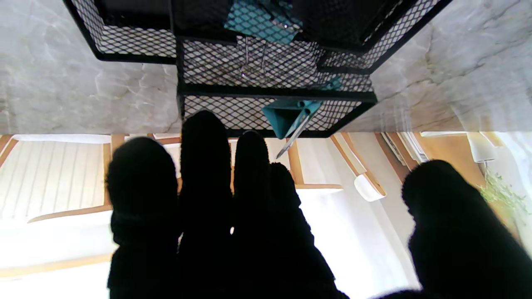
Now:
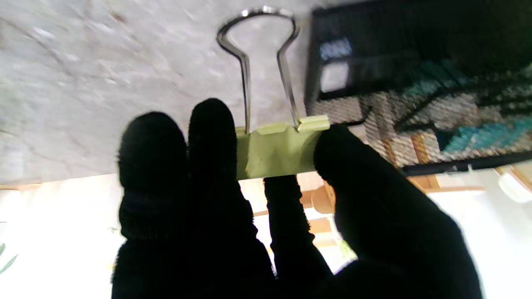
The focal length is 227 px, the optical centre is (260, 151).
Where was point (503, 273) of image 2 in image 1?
[351, 271]
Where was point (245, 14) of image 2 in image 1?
out of view
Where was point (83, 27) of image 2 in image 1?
out of view
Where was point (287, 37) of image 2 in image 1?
out of view
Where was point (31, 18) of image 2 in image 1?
out of view
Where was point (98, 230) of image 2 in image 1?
out of view
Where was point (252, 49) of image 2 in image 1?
out of view
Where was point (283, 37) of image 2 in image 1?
out of view
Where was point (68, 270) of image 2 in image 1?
out of view
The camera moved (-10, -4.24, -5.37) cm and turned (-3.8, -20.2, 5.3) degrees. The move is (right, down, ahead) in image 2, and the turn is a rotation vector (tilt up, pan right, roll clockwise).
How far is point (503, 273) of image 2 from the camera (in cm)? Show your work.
Same point in image 1: (351, 271)
Lens distortion: too large to triangulate
Depth: about 29.8 cm
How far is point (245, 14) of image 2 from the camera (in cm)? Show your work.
Same point in image 1: out of view, so can't triangulate
Depth: about 13.4 cm
